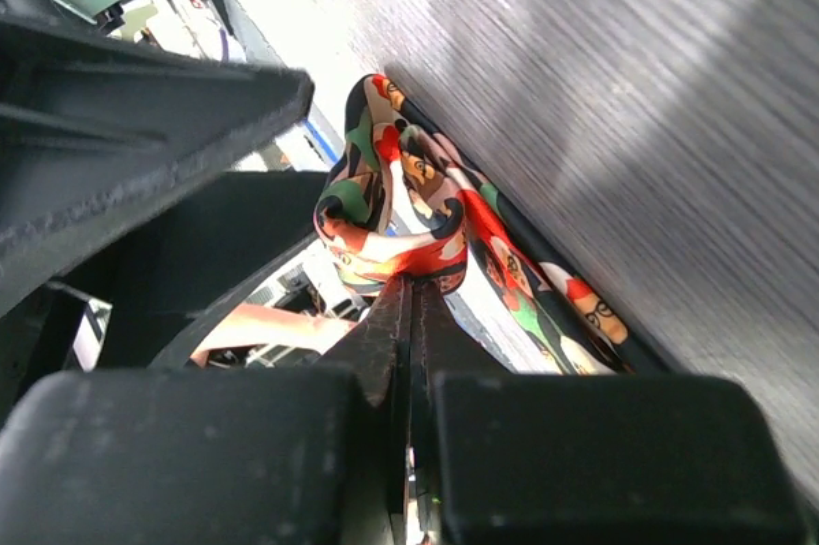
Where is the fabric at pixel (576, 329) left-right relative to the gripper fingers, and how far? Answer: 37 mm to the right.
